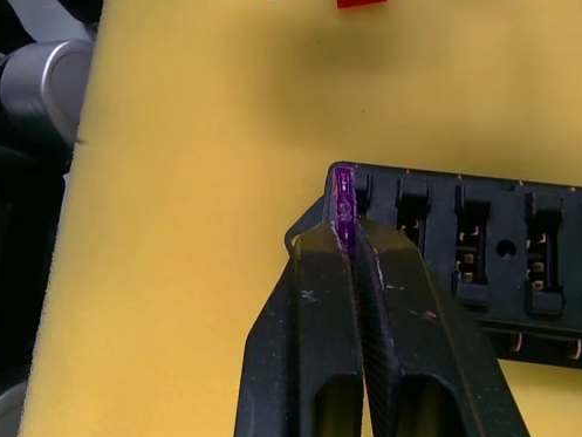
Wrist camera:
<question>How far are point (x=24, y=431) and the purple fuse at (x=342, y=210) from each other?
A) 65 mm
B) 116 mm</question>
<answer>B)</answer>
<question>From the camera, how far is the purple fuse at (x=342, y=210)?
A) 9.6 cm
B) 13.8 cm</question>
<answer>A)</answer>
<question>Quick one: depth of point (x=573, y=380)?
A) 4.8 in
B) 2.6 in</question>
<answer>A)</answer>
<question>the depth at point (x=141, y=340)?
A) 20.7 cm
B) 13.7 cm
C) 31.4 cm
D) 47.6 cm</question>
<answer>B)</answer>
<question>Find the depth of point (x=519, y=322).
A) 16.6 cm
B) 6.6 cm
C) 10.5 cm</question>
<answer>C)</answer>
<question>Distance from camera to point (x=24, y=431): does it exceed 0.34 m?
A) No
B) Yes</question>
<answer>A)</answer>
